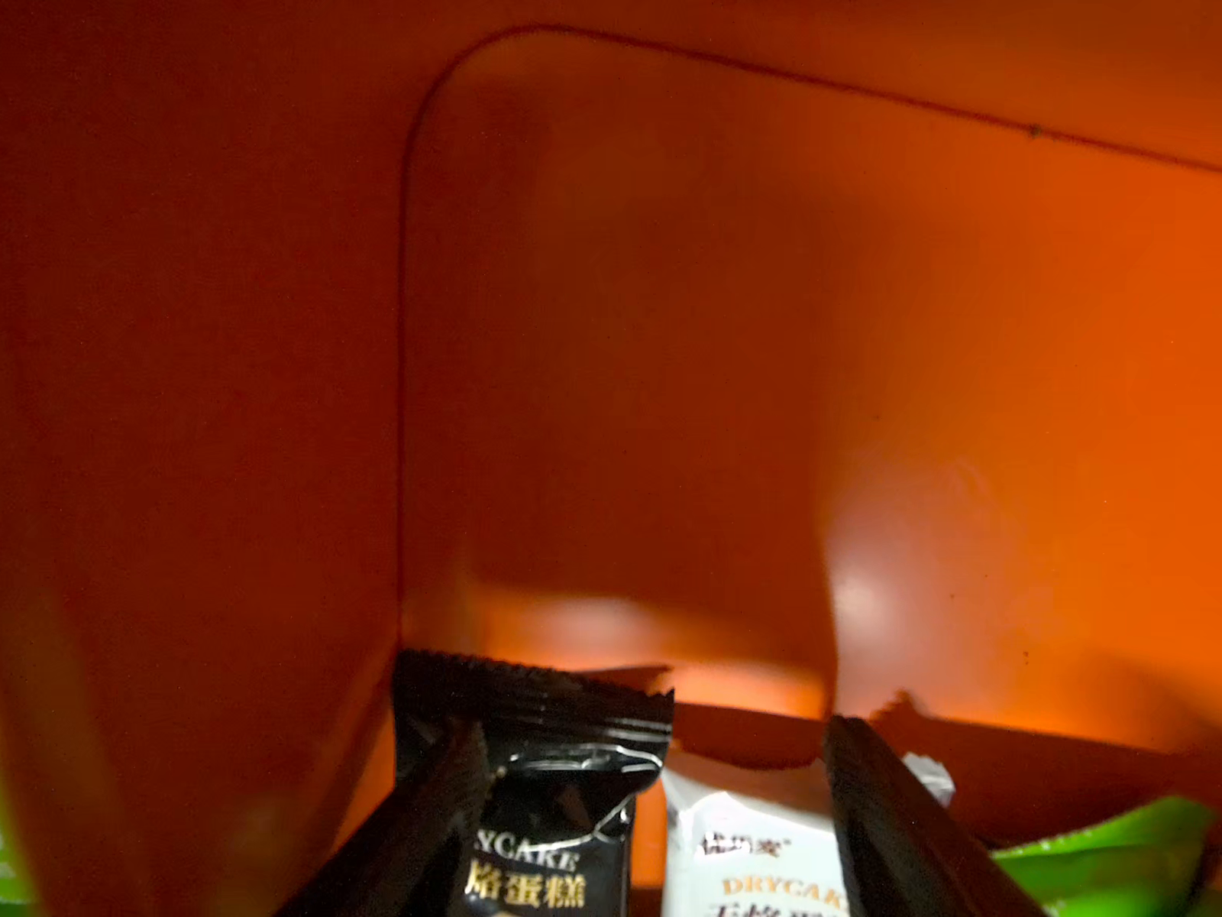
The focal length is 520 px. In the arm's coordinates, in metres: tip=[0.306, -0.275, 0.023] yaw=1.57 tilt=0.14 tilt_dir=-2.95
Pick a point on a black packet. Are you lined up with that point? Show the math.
Black packet: at (578, 737)
Spot straight below the gripper: (657, 747)
Error right in the image ~ -0.014 m
Error up in the image ~ 0.005 m
Image right, in the arm's axes = (cos(yaw), sin(yaw)) = (cos(1.57), sin(1.57)) = (0.001, 1.000)
Image up, in the arm's axes = (-sin(yaw), cos(yaw)) = (-1.000, 0.001)
Move = error right * image right + error up * image up = -0.014 * (0.001, 1.000) + 0.005 * (-1.000, 0.001) = (-0.005, -0.014) m
Goal = tip + move = (0.306, -0.275) + (-0.005, -0.014) = (0.301, -0.289) m
Length of the move = sqrt((-0.005)**2 + (-0.014)**2) = 0.015 m
Lined up (within 0.02 m)? 0.015 < 0.02, so yes
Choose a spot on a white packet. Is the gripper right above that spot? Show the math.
White packet: at (751, 829)
Spot straight below the gripper: (657, 747)
Error right in the image ~ 0.017 m
Error up in the image ~ -0.011 m
Image right, in the arm's axes = (cos(yaw), sin(yaw)) = (cos(1.57), sin(1.57)) = (0.001, 1.000)
Image up, in the arm's axes = (-sin(yaw), cos(yaw)) = (-1.000, 0.001)
Move = error right * image right + error up * image up = 0.017 * (0.001, 1.000) + (-0.011) * (-1.000, 0.001) = (0.011, 0.017) m
Goal = tip + move = (0.306, -0.275) + (0.011, 0.017) = (0.317, -0.258) m
Length of the move = sqrt(0.011**2 + 0.017**2) = 0.02025 m
Lined up (within 0.02 m)? 0.02025 >= 0.02, so no
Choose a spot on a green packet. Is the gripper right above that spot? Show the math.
Green packet: at (1117, 867)
Spot straight below the gripper: (657, 747)
Error right in the image ~ 0.087 m
Error up in the image ~ -0.022 m
Image right, in the arm's axes = (cos(yaw), sin(yaw)) = (cos(1.57), sin(1.57)) = (0.001, 1.000)
Image up, in the arm's axes = (-sin(yaw), cos(yaw)) = (-1.000, 0.001)
Move = error right * image right + error up * image up = 0.087 * (0.001, 1.000) + (-0.022) * (-1.000, 0.001) = (0.022, 0.087) m
Goal = tip + move = (0.306, -0.275) + (0.022, 0.087) = (0.328, -0.188) m
Length of the move = sqrt(0.022**2 + 0.087**2) = 0.090 m
Lined up (within 0.02 m)? 0.090 >= 0.02, so no
